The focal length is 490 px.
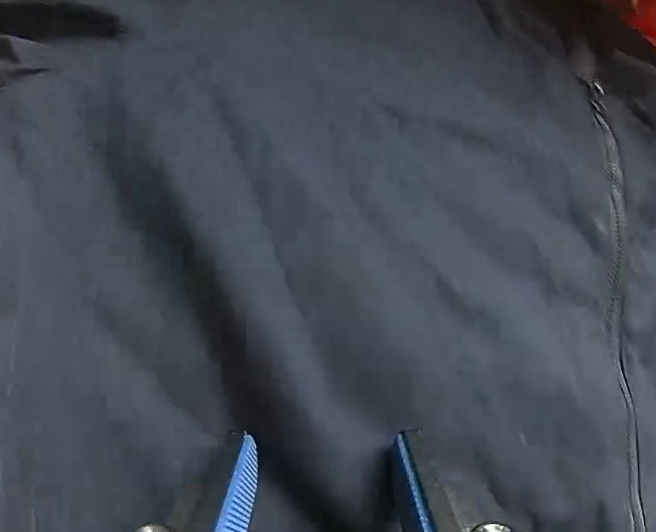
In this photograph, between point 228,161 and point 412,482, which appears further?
point 228,161

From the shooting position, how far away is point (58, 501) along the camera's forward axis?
10.1cm

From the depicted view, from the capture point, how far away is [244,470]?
10.2cm

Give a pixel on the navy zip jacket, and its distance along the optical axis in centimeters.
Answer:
(317,213), 14.6 centimeters

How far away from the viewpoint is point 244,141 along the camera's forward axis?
149 millimetres

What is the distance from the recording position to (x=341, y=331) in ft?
0.437

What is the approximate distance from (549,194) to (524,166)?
1.4 centimetres

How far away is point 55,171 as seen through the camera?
0.137 m

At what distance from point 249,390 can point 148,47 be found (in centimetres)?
12.6

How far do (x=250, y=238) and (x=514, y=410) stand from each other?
0.309 feet

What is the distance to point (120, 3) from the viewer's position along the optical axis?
15.4cm

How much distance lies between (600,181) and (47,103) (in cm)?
21.9

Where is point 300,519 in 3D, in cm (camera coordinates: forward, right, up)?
(11.6, -0.7, -6.6)

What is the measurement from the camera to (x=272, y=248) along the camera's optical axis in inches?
5.43

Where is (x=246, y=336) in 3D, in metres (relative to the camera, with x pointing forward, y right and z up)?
(0.126, -0.021, -0.018)

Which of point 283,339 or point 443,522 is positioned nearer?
point 443,522

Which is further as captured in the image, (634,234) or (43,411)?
(634,234)

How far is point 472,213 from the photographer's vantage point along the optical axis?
0.163 m
